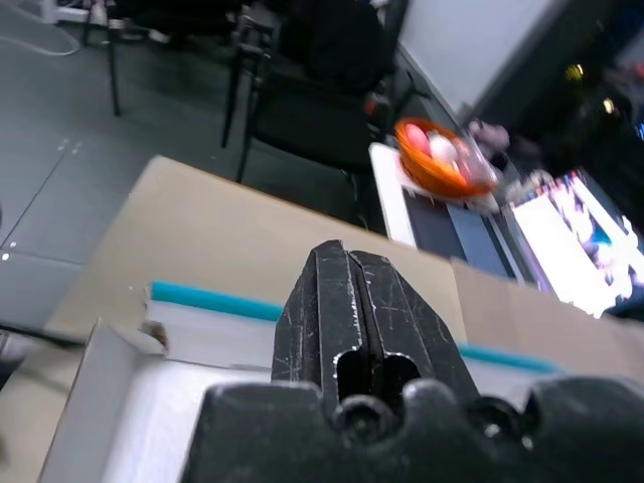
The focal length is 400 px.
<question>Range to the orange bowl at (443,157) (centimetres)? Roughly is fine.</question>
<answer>About 93 cm from the camera.</answer>
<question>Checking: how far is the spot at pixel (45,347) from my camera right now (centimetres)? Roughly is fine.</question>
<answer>Roughly 26 cm from the viewpoint.</answer>
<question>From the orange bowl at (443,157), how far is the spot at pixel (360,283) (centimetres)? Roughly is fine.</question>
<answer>I get 92 cm.</answer>
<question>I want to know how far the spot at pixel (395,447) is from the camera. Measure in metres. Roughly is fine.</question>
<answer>The depth is 0.05 m.</answer>
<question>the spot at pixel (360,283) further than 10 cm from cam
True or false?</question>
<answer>false</answer>
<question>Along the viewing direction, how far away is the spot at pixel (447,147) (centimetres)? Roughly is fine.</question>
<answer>94 cm from the camera.</answer>
